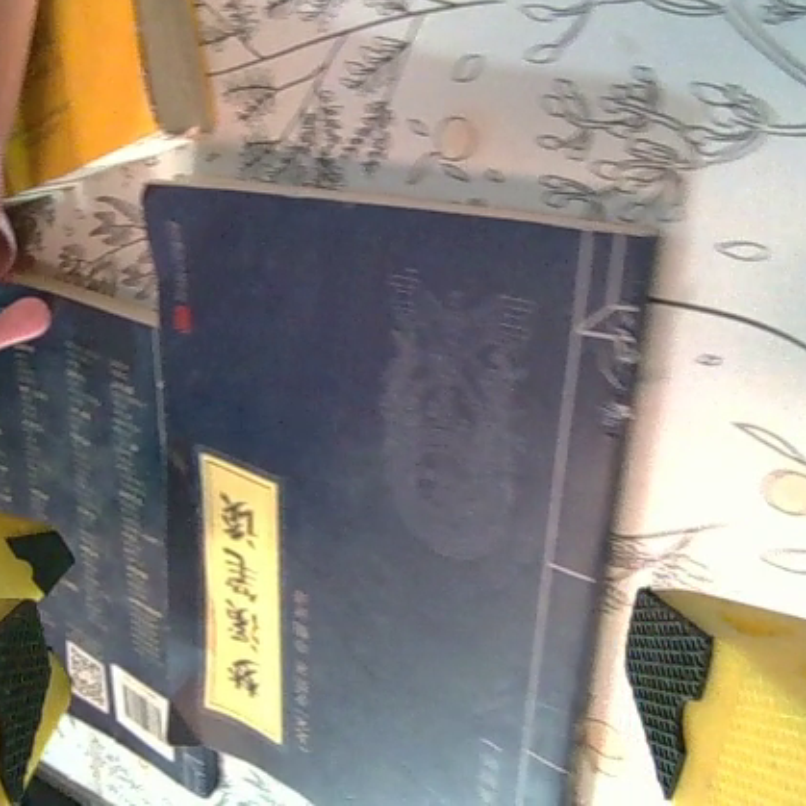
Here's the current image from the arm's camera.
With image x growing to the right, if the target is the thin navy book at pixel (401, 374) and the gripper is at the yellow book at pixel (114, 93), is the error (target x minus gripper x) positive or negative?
positive
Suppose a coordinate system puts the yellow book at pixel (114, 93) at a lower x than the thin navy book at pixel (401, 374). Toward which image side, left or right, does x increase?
right
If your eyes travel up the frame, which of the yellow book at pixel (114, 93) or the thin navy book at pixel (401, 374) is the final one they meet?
the yellow book
